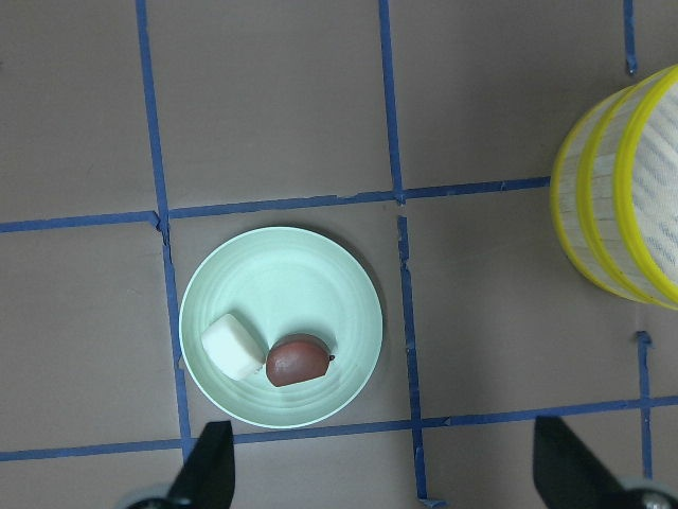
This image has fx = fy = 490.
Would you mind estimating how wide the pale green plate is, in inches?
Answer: Roughly 7.9 inches.
